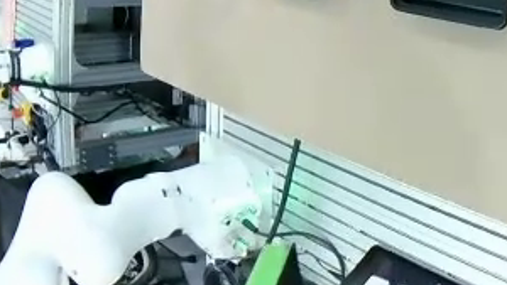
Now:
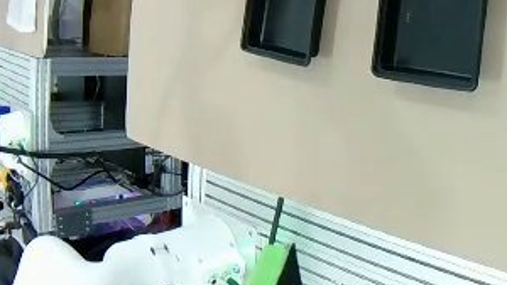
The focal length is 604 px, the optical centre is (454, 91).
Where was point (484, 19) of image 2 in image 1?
out of view
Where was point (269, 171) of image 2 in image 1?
[280, 114]
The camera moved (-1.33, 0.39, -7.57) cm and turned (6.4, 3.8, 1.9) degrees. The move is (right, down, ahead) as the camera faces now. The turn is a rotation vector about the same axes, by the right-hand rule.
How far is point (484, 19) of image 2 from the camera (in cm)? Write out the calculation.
In image 1: out of view, so can't triangulate
Depth ≈ 63.2 cm
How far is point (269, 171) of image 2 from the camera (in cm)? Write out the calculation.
In image 1: (280, 114)
Lens distortion: too large to triangulate
Depth ≈ 83.8 cm
